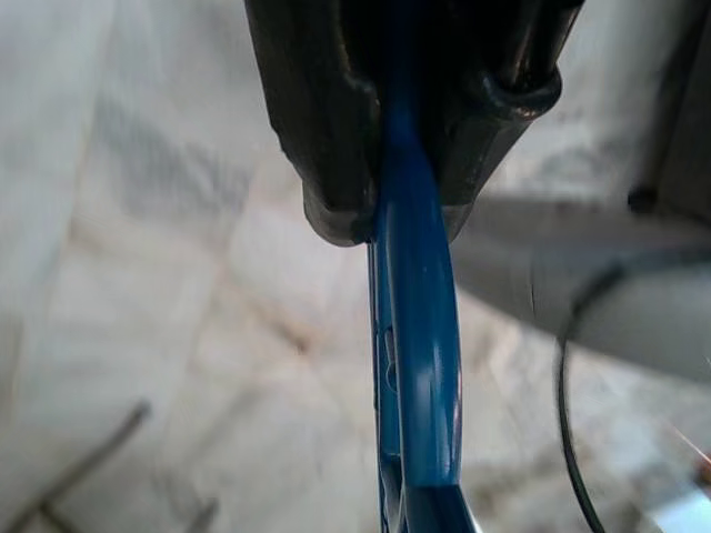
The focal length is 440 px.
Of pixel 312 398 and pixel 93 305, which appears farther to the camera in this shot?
pixel 312 398

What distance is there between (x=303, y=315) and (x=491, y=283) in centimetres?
64.2

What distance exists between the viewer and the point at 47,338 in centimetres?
78.6

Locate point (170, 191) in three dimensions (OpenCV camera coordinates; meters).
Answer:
(-0.301, -0.126, 0.712)

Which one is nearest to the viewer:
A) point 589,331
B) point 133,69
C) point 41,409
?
point 589,331

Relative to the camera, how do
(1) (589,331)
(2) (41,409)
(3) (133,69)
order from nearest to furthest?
(1) (589,331)
(3) (133,69)
(2) (41,409)

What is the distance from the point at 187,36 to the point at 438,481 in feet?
2.327

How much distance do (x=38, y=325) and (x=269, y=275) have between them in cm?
41.4

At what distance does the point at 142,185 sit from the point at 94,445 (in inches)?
22.67

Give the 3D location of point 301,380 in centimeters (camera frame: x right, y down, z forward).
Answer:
(-12.5, 25.2, 100.3)

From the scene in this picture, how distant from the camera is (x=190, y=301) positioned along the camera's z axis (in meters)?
0.823

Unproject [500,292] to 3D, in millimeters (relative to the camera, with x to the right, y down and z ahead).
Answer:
(102, 16, 312)

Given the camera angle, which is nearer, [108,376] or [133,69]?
[133,69]

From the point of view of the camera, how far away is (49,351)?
79.5 cm

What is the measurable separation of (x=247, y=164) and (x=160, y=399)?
0.519m

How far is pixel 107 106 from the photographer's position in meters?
0.626

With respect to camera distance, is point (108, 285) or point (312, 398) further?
point (312, 398)

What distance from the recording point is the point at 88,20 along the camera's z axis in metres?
0.575

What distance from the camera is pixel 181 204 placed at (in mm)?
730

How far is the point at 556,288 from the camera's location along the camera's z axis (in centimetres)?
26.5

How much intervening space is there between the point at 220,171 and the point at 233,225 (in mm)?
101

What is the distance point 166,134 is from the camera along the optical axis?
0.671 meters

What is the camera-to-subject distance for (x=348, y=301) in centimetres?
94.5
